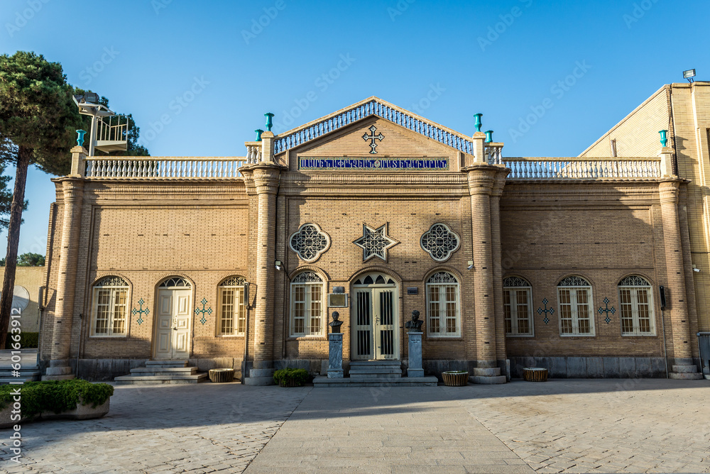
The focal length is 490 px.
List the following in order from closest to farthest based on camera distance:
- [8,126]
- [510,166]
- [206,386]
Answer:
[206,386] → [510,166] → [8,126]

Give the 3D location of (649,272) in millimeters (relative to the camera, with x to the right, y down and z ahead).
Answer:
(9729, 1162, 16219)

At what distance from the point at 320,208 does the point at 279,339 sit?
4.31 metres

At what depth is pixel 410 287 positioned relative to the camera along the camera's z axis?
15359mm

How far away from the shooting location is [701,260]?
16312 millimetres

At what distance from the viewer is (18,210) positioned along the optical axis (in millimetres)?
24875

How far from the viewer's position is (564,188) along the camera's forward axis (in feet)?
54.5

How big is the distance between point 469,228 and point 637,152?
8.66 meters

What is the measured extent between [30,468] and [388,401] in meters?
7.19

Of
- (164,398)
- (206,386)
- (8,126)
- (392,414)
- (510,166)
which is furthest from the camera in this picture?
(8,126)

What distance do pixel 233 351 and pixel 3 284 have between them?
1569 cm

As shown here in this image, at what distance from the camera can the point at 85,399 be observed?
29.5 ft

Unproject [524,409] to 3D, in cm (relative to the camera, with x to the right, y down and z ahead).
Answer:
(358, 364, 1038)

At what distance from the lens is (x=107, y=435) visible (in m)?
7.91

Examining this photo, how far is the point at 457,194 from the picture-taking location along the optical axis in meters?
15.8

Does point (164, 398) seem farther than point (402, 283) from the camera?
No

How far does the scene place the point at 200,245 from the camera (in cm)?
1625

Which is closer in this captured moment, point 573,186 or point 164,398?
point 164,398

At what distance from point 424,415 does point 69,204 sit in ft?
43.2

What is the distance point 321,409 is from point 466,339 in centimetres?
624

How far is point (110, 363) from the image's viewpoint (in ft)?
50.9

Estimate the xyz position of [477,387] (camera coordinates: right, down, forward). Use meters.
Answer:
(3.44, 4.22, 13.78)
